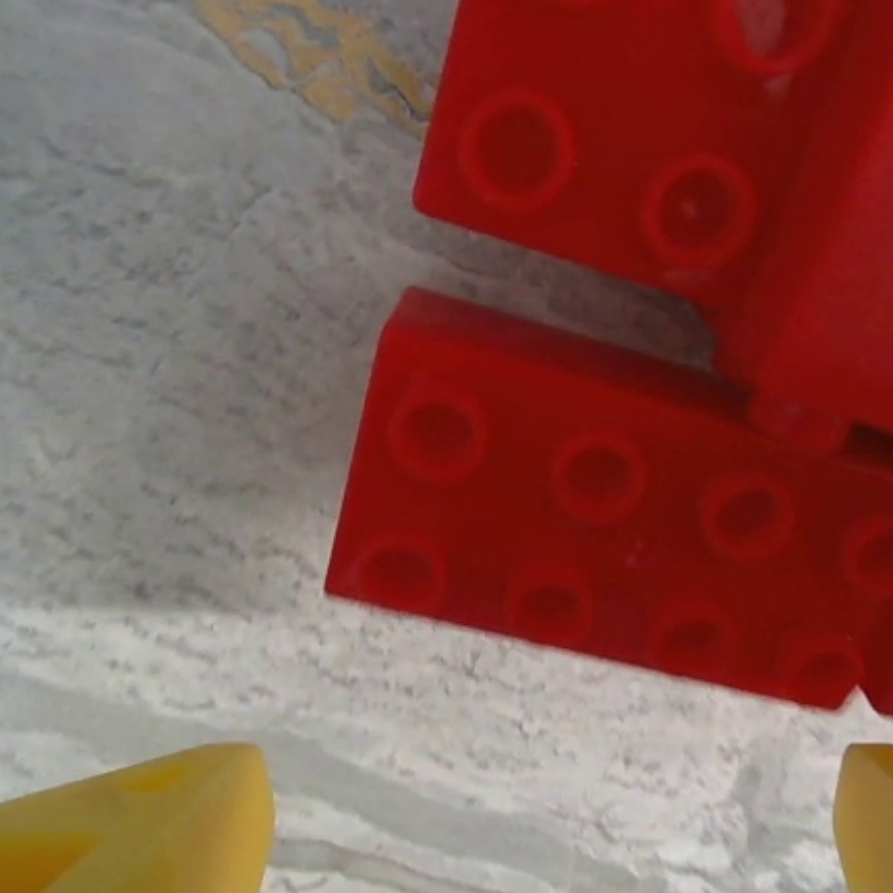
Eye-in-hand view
Input: For the tool to point directly at the red legos at (635, 548), does it move up or down in the camera picture? Tell me briefly.
Output: Looks like up.
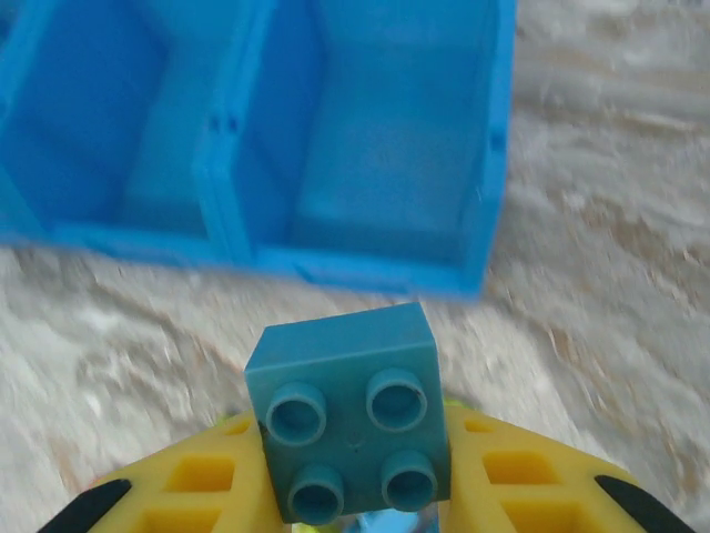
Input: For the tool to point directly at the blue brick at (350, 416), does it move up or down in the camera picture? Tell me briefly.
Output: Looks like up.
